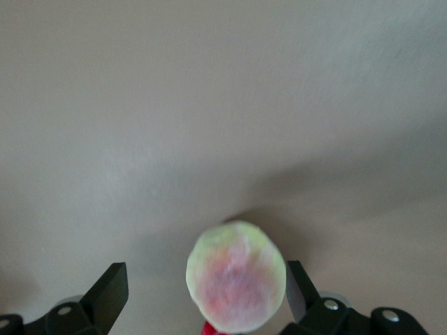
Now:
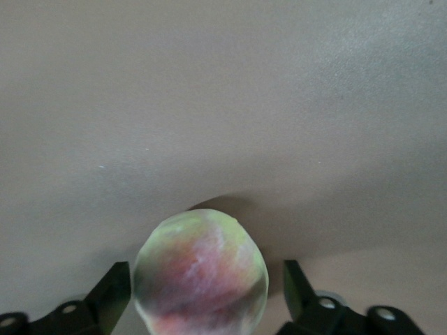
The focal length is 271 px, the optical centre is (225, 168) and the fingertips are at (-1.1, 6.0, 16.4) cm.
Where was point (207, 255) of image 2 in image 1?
[239, 257]
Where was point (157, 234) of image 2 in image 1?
[201, 243]
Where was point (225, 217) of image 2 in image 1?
[251, 226]
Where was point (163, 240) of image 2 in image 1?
[206, 248]
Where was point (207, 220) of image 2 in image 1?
[237, 231]
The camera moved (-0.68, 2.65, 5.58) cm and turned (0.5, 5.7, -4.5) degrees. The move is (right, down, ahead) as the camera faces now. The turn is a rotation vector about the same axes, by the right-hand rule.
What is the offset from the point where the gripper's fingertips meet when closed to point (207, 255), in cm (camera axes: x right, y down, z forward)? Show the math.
In image 1: (239, 257)
Lens distortion: small, but the parallax is too slight for a reliable depth
Estimated depth ≈ 13.5 cm
Right of the camera = (x - centre x) × depth / focal length = (207 - 225) × 13.5 / 271 = -0.9 cm
Down from the camera = (y - centre y) × depth / focal length = (255 - 168) × 13.5 / 271 = 4.3 cm
From the fingertips = (right, down, depth) - fingertips = (-0.9, 4.3, 13.5) - (-1.1, 6.0, 16.4) = (0.2, -1.7, -2.9) cm
Is that point where the fingertips would close? no
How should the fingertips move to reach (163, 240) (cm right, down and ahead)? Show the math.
In image 1: (206, 248)
Lens distortion: small
With the camera's turn undone = (206, 248) rotated by (-0.5, -5.7, 4.5) degrees = (172, 249)
Disparity in x = 172 - 163 = 9 px, too small to triangulate
Estimated depth ≈ 14.5 cm
Right of the camera = (x - centre x) × depth / focal length = (163 - 225) × 14.5 / 271 = -3.3 cm
Down from the camera = (y - centre y) × depth / focal length = (240 - 168) × 14.5 / 271 = 3.9 cm
From the fingertips = (right, down, depth) - fingertips = (-3.3, 3.9, 14.5) - (-1.1, 6.0, 16.4) = (-2.2, -2.1, -1.9) cm
Is that point where the fingertips would close? no
